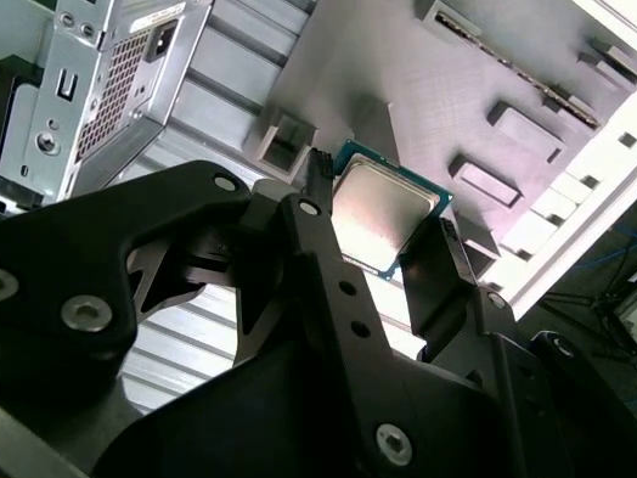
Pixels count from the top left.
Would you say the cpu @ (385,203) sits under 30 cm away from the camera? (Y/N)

Y.

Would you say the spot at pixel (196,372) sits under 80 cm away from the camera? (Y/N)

Y.

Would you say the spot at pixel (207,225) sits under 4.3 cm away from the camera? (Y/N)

N.

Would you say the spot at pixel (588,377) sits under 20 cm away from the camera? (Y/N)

Y.

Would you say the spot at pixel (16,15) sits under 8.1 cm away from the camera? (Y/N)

N.

